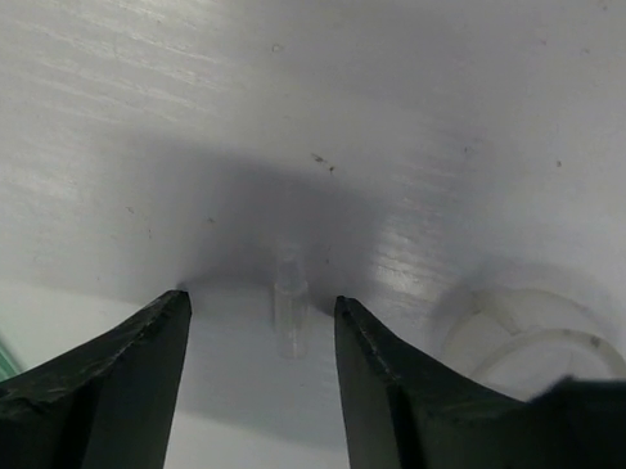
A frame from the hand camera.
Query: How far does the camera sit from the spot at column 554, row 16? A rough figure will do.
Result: 12 centimetres.
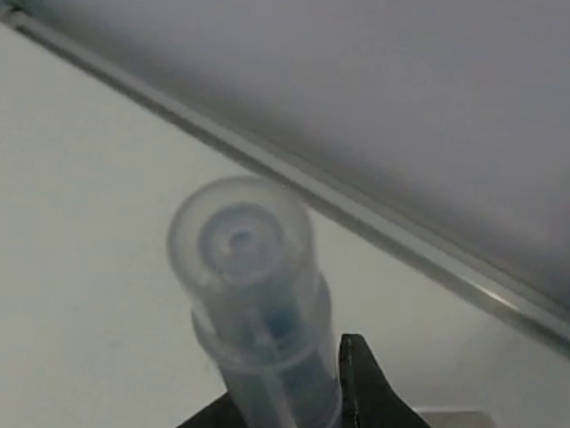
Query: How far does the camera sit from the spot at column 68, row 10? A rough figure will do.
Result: 57 centimetres.
